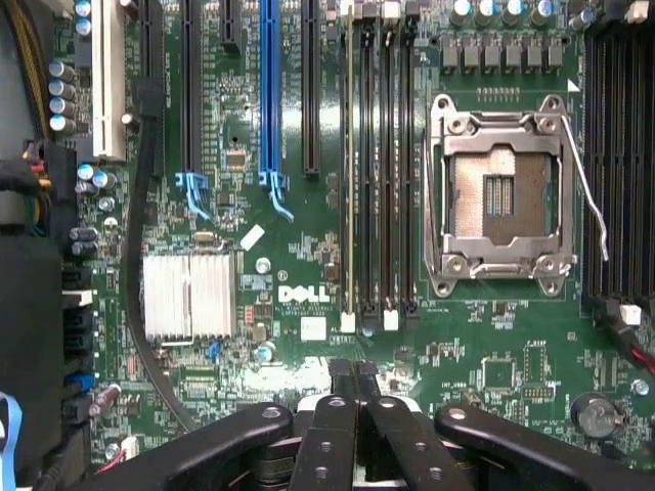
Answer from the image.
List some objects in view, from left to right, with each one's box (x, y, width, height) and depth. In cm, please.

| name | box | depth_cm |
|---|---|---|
| black plastic part | [0, 231, 63, 241] | 17.0 |
| silver capacitor | [48, 79, 28, 21] | 20.2 |
| silver capacitor | [48, 59, 28, 24] | 20.2 |
| black plastic part | [71, 403, 222, 88] | 8.2 |
| green motherboard | [80, 0, 575, 468] | 20.8 |
| silver capacitor | [89, 384, 33, 33] | 20.6 |
| white expansion slot | [92, 0, 34, 161] | 19.7 |
| black cable | [121, 117, 79, 315] | 20.4 |
| black expansion slot | [138, 0, 28, 179] | 20.1 |
| silver heat sink | [143, 255, 92, 87] | 20.4 |
| black expansion slot | [180, 0, 22, 174] | 20.5 |
| black plastic part | [220, 0, 22, 54] | 19.9 |
| blue expansion slot | [259, 0, 35, 222] | 19.6 |
| black expansion slot | [301, 0, 19, 177] | 20.4 |
| black expansion slot | [357, 21, 24, 309] | 20.5 |
| black expansion slot | [378, 28, 18, 282] | 20.5 |
| black expansion slot | [399, 14, 20, 315] | 20.3 |
| silver CPU socket | [423, 94, 154, 204] | 20.4 |
| black plastic part | [434, 405, 221, 86] | 8.4 |
| black plastic part | [582, 23, 73, 292] | 20.2 |

